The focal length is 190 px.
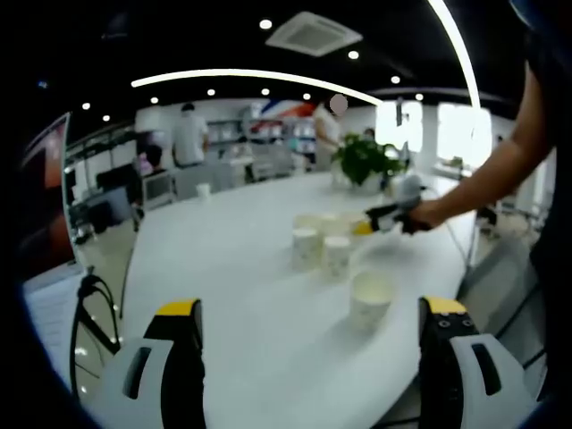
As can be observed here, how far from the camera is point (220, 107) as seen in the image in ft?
13.616

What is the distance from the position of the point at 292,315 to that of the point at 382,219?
0.283 meters

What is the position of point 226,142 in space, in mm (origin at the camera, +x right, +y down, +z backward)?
(-2125, -2093, -4552)

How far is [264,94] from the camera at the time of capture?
4.751 m

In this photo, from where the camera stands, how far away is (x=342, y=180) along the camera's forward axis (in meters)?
1.098

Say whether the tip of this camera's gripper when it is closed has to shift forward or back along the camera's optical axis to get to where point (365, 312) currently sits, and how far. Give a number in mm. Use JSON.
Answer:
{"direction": "forward", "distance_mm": 108}

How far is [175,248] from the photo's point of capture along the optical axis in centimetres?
48.4

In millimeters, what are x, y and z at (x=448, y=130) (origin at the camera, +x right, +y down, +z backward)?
(3751, -2353, -3527)

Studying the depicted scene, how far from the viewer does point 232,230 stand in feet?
1.980

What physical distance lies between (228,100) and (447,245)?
5.656m

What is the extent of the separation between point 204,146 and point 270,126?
3.496 meters

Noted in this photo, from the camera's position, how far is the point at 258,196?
0.973 metres

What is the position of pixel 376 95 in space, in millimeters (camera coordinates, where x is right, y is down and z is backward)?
(2204, -3833, -4649)

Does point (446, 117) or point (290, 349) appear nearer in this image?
point (290, 349)

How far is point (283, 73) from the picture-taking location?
335.7 centimetres

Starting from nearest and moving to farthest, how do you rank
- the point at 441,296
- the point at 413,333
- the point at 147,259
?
the point at 413,333 → the point at 441,296 → the point at 147,259

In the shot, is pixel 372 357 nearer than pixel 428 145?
Yes

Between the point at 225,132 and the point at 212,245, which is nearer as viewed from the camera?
the point at 212,245

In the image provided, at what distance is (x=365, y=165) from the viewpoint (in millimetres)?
862

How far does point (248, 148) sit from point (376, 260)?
13.602 ft

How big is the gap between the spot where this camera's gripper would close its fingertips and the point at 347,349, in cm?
18.6

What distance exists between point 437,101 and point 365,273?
18.725ft

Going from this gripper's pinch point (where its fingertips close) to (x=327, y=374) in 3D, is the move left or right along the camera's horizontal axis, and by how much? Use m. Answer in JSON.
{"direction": "right", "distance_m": 0.033}

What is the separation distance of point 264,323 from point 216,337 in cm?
8.7

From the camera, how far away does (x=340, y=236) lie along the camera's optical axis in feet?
1.294

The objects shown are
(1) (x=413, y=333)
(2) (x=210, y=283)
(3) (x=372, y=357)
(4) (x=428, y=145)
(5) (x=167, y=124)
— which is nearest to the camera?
(3) (x=372, y=357)

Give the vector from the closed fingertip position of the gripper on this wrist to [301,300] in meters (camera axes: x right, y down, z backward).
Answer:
(-0.004, 0.098, -0.203)
